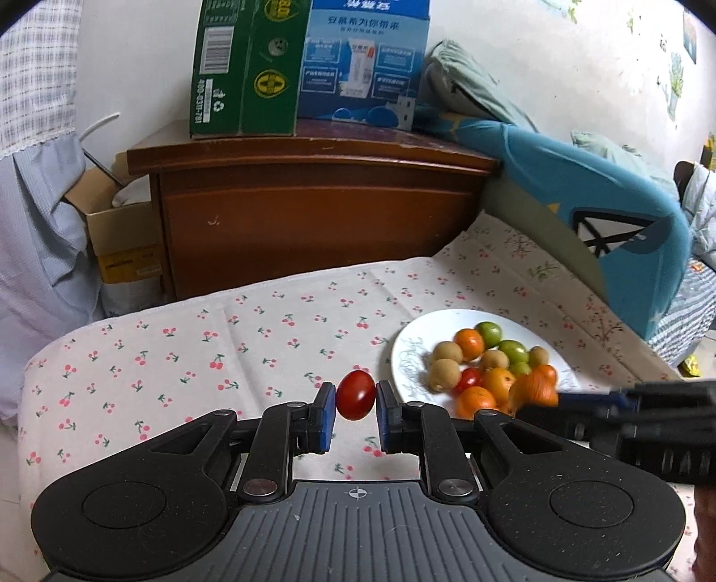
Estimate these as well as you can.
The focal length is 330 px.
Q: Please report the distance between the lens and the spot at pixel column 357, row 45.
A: I'd estimate 46.5 cm.
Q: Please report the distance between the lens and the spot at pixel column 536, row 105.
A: I'd estimate 80.9 cm.
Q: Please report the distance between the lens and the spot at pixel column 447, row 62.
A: I'd estimate 43.1 cm.
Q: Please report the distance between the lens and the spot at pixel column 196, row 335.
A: I'd estimate 29.8 cm.
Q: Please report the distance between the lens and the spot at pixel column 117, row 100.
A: I'd estimate 48.3 cm.
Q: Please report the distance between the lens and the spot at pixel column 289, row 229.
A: I'd estimate 40.1 cm.
